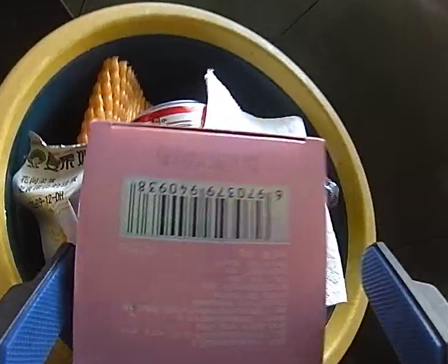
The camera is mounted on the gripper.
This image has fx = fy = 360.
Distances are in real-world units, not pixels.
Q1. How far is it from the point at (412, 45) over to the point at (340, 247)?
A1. 30.8 centimetres

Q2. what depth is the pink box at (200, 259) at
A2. 10.0 centimetres

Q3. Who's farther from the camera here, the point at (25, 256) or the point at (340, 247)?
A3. the point at (340, 247)

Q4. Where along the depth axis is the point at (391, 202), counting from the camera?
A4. 54.4 centimetres

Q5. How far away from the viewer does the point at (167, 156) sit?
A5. 10.4 centimetres

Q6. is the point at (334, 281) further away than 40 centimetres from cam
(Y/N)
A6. N

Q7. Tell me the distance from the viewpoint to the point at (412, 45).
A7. 38.8 centimetres

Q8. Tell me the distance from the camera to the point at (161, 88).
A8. 23.8 centimetres

